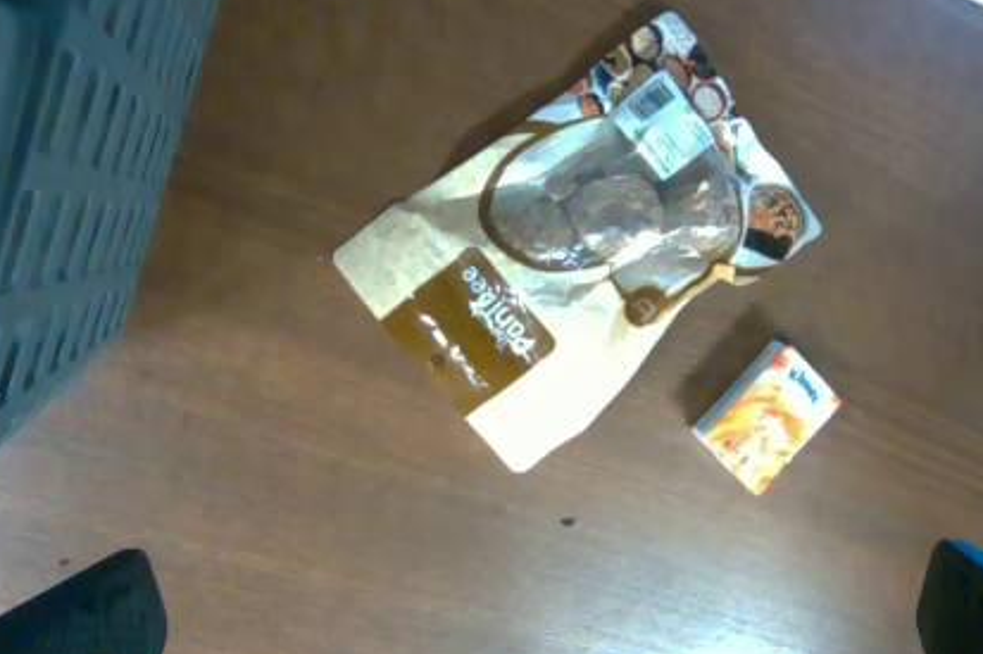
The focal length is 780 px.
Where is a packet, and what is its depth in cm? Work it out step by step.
Pixel: (527, 274)
Endpoints: (422, 364), (750, 128)
Span in the image = √((750 - 422)² + (364 - 128)²) = 404 px
True span ≈ 22.4 cm
Distance from the camera = focal length × true span / span in the image = 780 × 22.4 / 404 = 43.2 cm
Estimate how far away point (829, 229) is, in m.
0.47
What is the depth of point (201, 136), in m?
0.40
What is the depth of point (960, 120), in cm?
48.2
